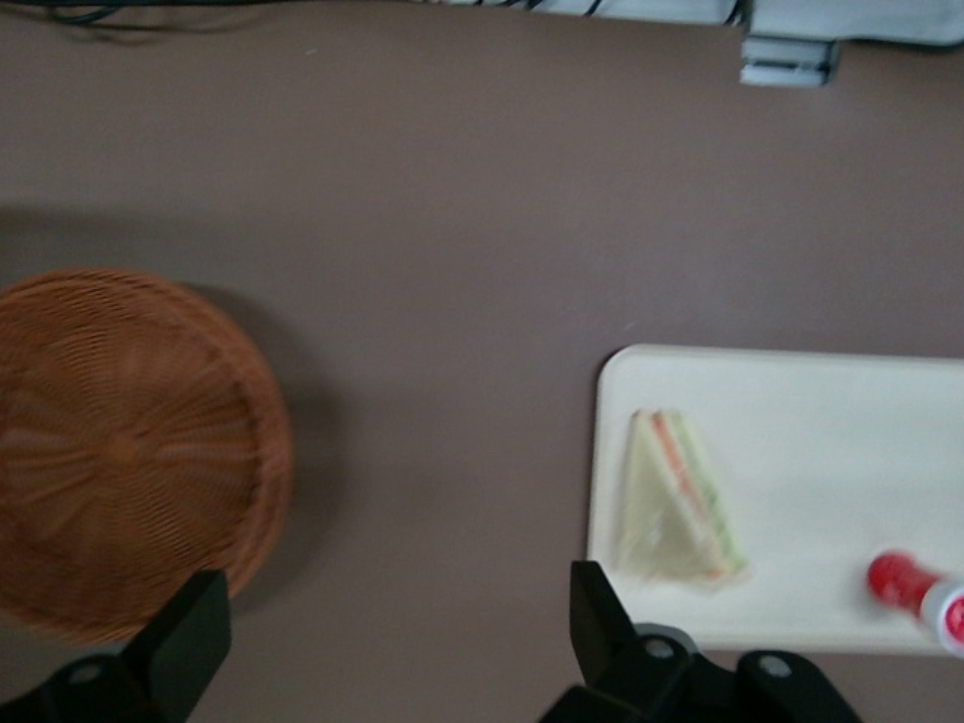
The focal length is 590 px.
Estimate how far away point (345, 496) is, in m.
0.507
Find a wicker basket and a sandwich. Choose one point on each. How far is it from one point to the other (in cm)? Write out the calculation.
Wicker basket: at (128, 454), depth ≈ 48.5 cm
Sandwich: at (681, 502), depth ≈ 51.5 cm
Gap across the image ≈ 47.4 cm
Depth gap = 51.5 - 48.5 = 3.0 cm
Straight-line distance = sqrt(gap across the image^2 + depth gap^2) = sqrt(47.4^2 + 3.0^2) = 47.5 cm
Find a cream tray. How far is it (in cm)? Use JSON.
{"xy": [844, 437], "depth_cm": 52.1}
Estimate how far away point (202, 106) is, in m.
0.487
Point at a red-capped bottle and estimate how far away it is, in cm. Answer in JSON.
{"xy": [915, 592], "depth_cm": 47.9}
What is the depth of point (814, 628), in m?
0.528
